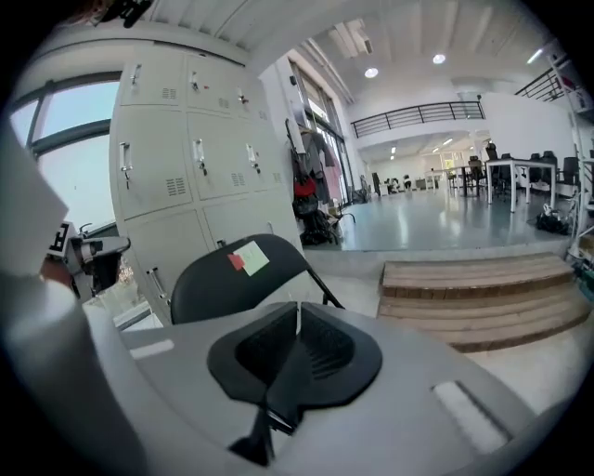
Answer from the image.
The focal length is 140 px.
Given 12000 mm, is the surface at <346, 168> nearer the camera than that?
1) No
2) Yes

2

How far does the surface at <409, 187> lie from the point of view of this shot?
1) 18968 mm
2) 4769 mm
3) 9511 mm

2

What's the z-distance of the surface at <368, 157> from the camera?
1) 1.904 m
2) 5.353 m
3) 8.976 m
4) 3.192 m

2

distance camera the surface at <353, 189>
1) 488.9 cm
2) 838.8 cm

1

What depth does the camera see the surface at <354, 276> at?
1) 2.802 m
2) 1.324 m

2

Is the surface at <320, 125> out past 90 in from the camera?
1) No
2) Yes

2

